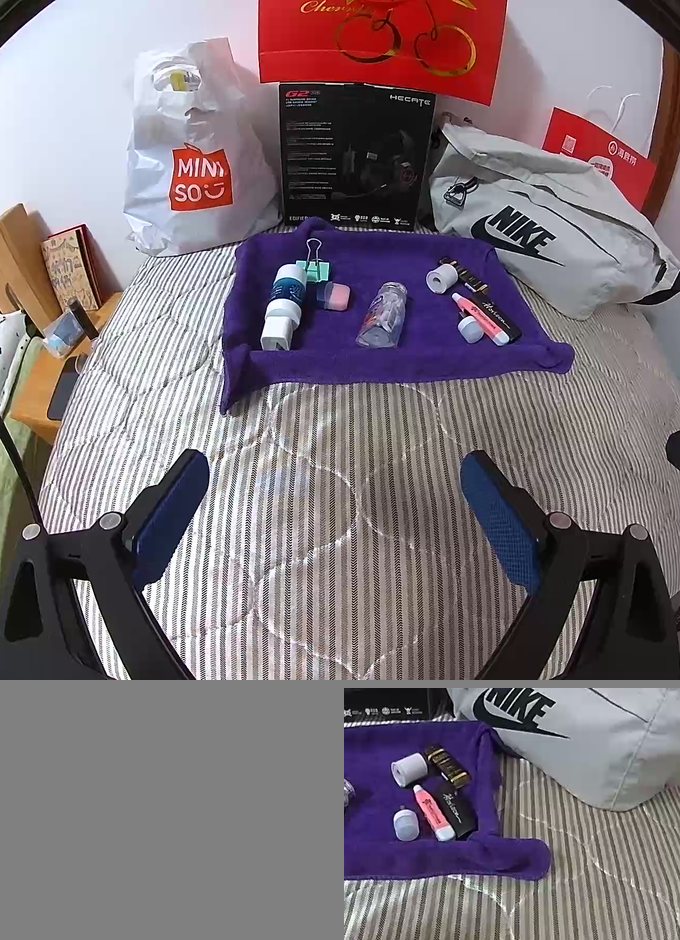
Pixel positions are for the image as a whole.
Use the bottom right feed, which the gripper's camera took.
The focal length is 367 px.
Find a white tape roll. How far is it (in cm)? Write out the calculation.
Pixel: (409, 769)
Edge pixels: (393, 777), (426, 763)
Size in the image = √((426 − 393)² + (777 − 763)²) = 36 px
Physical size ≈ 4.0 cm
Depth = focal length × physical size ÷ size in the image = 367 × 4.0 ÷ 36 = 40.8 cm
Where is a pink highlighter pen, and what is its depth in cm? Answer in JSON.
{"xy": [434, 812], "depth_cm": 35.6}
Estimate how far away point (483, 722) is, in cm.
42.5
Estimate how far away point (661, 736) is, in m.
0.29
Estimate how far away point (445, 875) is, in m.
0.32
